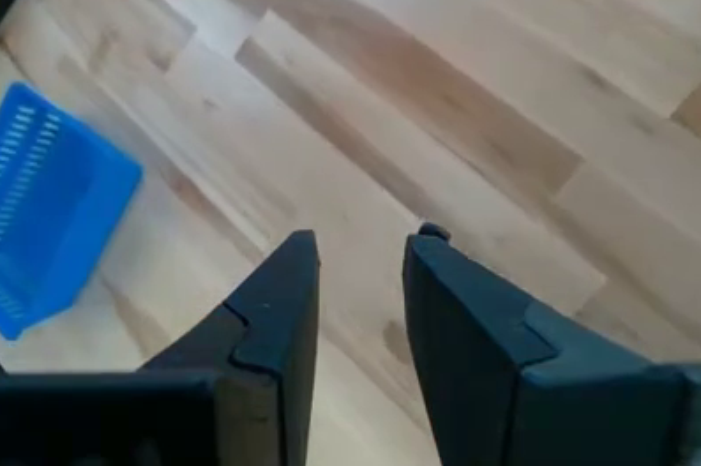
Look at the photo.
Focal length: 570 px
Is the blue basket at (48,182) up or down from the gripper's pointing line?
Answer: down
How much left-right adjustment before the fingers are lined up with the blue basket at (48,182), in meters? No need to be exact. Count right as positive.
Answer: -0.22
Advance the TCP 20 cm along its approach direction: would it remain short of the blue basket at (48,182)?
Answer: Yes
